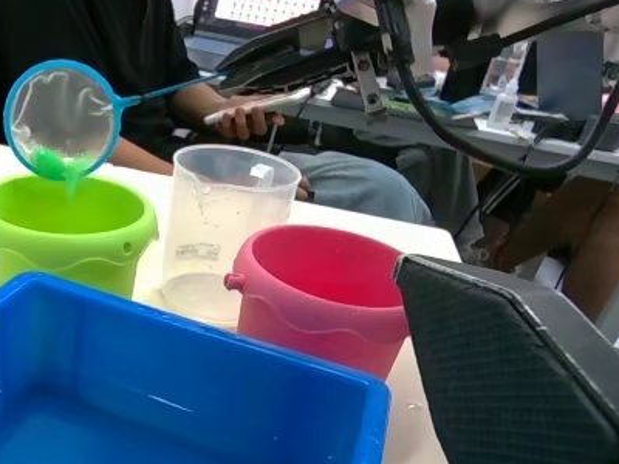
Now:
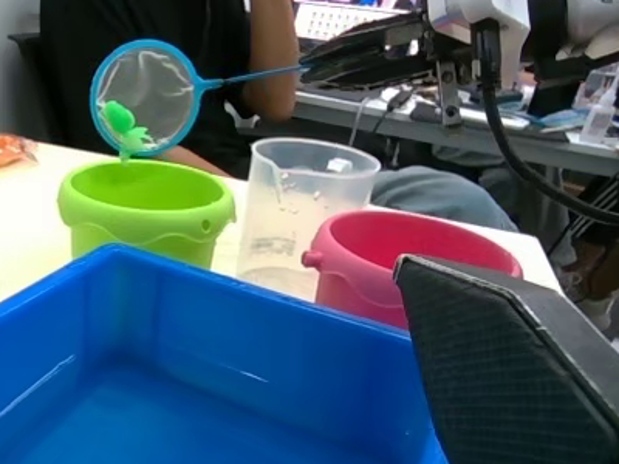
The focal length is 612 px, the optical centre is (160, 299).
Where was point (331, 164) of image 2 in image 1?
[253, 170]
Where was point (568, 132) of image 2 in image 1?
[477, 118]
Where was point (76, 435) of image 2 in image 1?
out of view
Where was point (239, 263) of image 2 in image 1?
[164, 273]
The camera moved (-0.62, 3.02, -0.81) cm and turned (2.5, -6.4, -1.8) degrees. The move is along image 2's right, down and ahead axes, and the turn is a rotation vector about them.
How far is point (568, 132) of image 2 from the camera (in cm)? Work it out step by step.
Match in image 1: (477, 118)
Lens distortion: too large to triangulate
Depth by eye ≈ 105.7 cm
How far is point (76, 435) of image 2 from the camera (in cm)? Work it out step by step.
Match in image 1: out of view, so can't triangulate
Depth by eye ≈ 30.7 cm
